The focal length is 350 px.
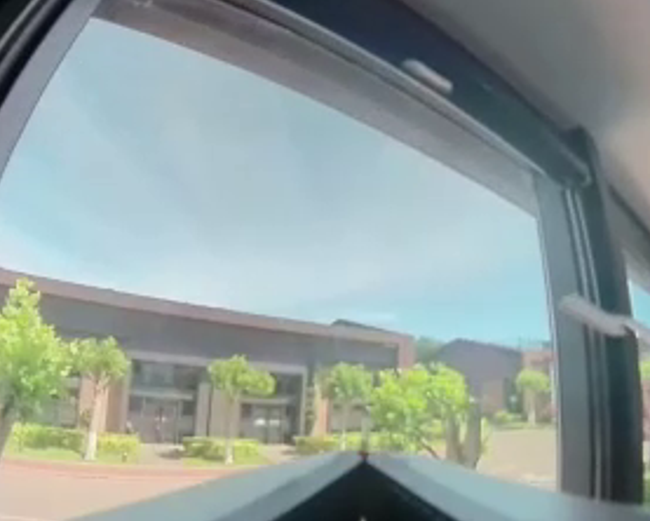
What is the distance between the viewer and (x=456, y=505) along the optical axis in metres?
0.069

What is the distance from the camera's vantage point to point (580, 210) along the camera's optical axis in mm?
547

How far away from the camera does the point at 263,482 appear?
85 mm

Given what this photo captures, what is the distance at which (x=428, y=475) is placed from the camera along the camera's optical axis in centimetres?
8.6

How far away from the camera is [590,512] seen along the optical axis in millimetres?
57

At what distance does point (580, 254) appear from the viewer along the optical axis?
1.727 feet

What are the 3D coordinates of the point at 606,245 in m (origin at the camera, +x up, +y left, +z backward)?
(0.034, -0.483, -0.509)

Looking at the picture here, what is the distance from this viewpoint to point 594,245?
0.518 metres

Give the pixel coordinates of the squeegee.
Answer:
(634, 325)

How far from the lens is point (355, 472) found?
93 millimetres
